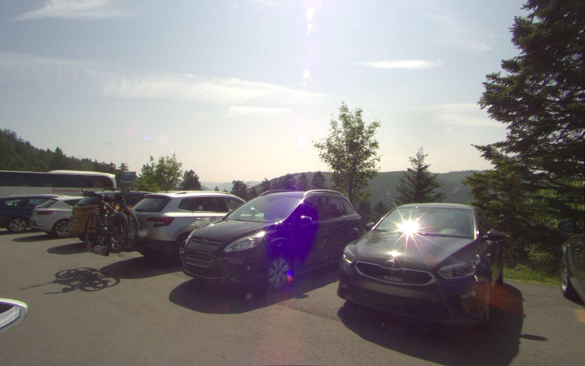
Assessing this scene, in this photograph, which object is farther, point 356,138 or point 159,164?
point 159,164

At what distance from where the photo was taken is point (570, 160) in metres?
7.68

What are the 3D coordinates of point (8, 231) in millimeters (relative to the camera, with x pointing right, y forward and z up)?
(-11624, 12212, -1691)

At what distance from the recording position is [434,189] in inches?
776

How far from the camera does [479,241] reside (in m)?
3.78

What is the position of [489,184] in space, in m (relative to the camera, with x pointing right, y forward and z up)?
(6.07, 9.24, 0.14)

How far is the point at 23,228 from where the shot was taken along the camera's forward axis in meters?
12.3

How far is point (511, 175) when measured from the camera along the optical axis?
9.08m

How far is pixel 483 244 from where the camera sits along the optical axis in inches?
150

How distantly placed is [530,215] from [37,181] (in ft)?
104

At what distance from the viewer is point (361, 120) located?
32.6 feet

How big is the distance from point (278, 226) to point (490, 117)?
9327 millimetres

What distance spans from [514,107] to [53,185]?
31.0 metres

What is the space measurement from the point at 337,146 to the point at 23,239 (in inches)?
436

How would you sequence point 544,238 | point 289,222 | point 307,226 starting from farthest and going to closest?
point 544,238, point 307,226, point 289,222

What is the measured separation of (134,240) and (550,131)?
10.0m

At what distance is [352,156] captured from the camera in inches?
404

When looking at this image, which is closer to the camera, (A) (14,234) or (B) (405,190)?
(A) (14,234)

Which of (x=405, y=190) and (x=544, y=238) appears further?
(x=405, y=190)

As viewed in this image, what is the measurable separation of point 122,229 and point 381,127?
759cm

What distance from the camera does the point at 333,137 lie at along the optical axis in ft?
34.0

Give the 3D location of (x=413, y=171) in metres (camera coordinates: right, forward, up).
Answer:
(8.09, 19.99, 1.10)

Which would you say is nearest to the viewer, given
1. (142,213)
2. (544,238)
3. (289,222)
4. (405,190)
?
(289,222)
